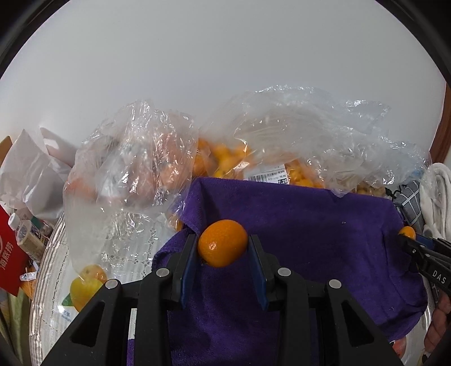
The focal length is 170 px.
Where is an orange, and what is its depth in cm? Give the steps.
Pixel: (223, 241)
Edges: (204, 260), (241, 225)
Size in pixels = √((241 - 204)² + (260 - 225)²) = 51 px
Actual size ≈ 3.4 cm
Depth = focal length · actual size / size in pixels = 170 · 3.4 / 51 = 11.3 cm
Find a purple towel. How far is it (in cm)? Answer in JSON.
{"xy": [321, 235], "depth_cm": 18.6}
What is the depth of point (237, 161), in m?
0.207
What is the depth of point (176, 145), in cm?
19.7
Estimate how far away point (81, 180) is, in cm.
17.7
